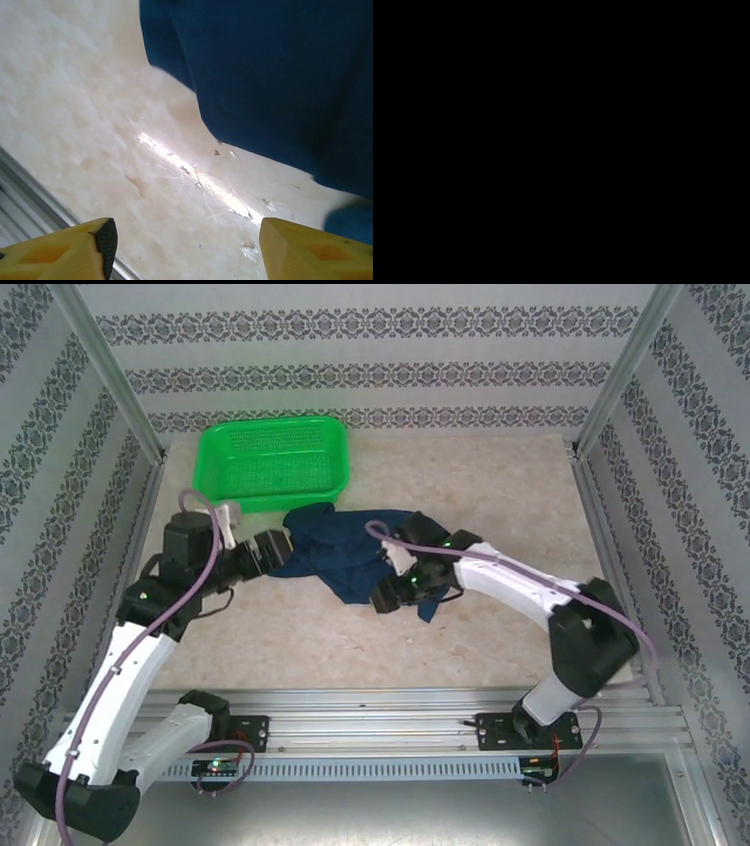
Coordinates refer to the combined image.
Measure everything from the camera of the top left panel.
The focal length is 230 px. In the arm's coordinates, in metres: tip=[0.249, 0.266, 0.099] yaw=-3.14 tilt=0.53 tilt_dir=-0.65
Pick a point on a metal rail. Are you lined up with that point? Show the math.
Metal rail: pixel (23, 198)
Spot straight below the gripper: (235, 175)
Offset right in the picture ≈ -0.265 m
Offset up in the picture ≈ -0.062 m
Picture right, in the arm's axes = (cos(yaw), sin(yaw)) = (cos(-3.14), sin(-3.14)) = (-1.000, -0.002)
Picture up, in the arm's axes = (-sin(yaw), cos(yaw)) = (0.002, -1.000)
Move = offset right × picture right + offset up × picture up = -0.265 × (-1.000, -0.002) + (-0.062) × (0.002, -1.000) = (0.265, 0.063) m
Target = tip + move = (0.249, 0.266) + (0.265, 0.063) = (0.514, 0.329) m
Length of the move = √(0.265² + 0.063²) = 0.272 m
Lined up (within 0.02 m)? 0.272 ≥ 0.02, so no
